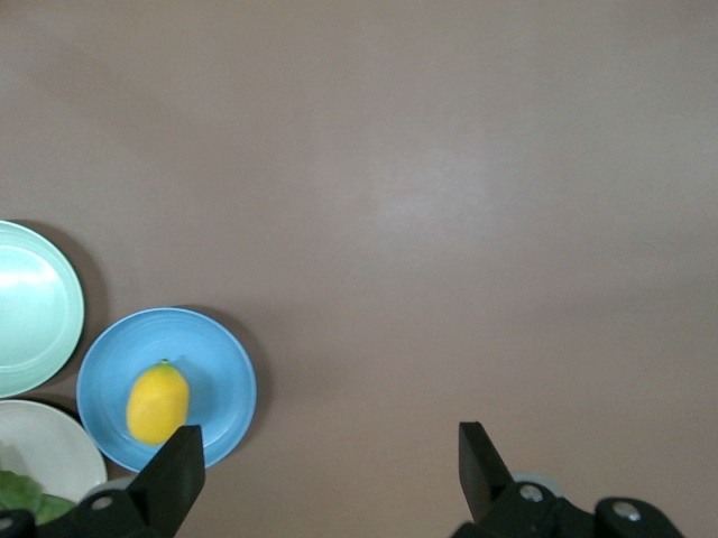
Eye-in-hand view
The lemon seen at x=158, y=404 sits 370 millimeters from the gripper's fingertips.
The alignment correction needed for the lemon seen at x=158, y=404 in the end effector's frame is 203 millimeters left and 116 millimeters down.
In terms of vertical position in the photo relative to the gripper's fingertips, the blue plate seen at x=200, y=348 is further up.
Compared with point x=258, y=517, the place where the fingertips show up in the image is higher.
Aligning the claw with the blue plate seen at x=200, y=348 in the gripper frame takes 178 millimeters left and 73 millimeters down.
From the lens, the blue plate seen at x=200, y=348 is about 515 millimeters away.
